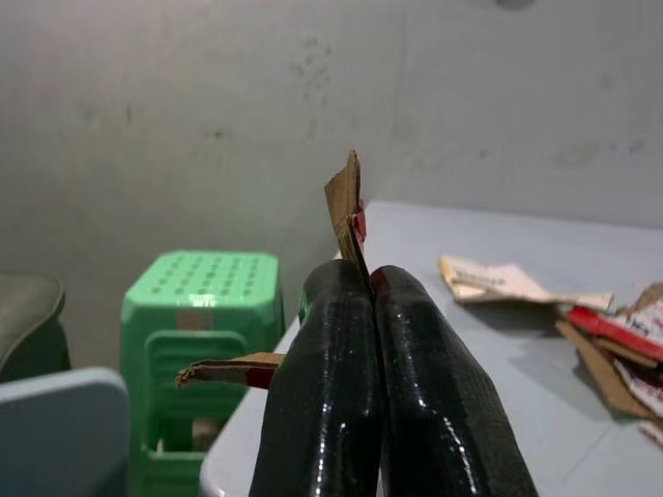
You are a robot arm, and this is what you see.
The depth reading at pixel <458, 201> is 35 inches.
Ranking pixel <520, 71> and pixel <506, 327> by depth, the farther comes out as pixel <520, 71>.
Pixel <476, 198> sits 35 inches from the camera.
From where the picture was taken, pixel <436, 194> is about 35 inches away.
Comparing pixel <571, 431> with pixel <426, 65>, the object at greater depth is pixel <426, 65>.
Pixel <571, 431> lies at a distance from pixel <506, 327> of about 5 inches.
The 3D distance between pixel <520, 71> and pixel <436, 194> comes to 12 inches.
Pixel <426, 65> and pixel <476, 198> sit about 12 inches from each other.
